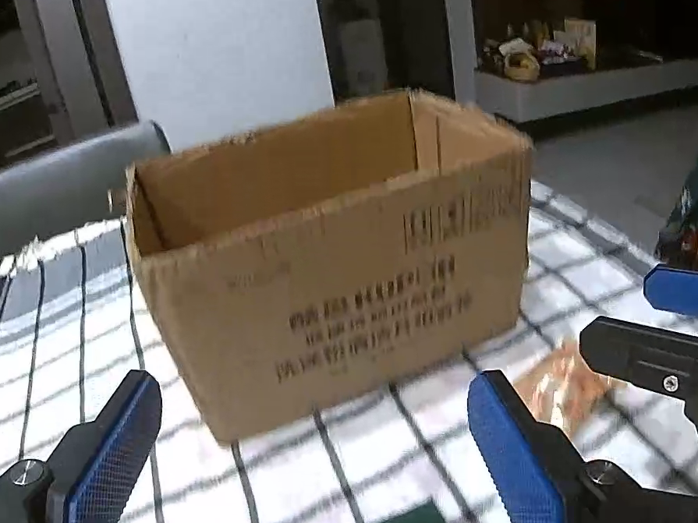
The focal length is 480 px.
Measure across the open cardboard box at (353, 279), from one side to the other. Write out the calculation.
True size: about 20.4 cm
Edges: (305, 115), (385, 386)
Size in pixels = sqrt((385 - 305)^2 + (386 - 115)^2) = 283 px
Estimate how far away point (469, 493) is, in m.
0.236
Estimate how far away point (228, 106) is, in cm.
136.5
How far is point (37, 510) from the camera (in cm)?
6.5
